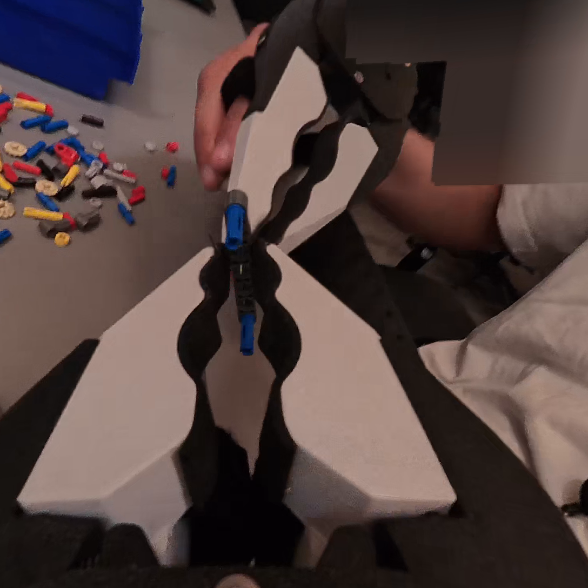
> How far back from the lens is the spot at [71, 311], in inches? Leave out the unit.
8
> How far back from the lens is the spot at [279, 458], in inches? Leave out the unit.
3
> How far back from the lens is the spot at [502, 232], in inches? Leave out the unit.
17
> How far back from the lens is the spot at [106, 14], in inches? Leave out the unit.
12
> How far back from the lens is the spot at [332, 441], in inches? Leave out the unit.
3
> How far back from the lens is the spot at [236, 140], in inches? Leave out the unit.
7
